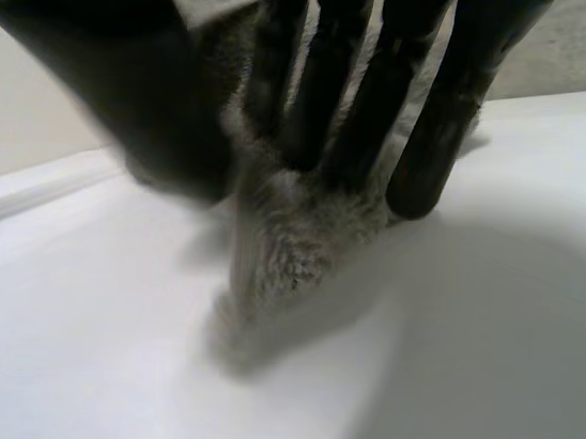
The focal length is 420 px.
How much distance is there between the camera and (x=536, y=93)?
1.544 ft

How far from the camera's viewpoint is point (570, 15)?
43.1 centimetres

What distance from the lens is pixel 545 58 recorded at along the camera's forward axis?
454 mm

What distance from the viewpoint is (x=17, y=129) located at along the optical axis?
60.6cm

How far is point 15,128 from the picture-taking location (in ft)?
1.98

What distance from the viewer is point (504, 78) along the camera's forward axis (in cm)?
48.0

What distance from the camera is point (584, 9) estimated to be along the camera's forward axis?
0.42 metres
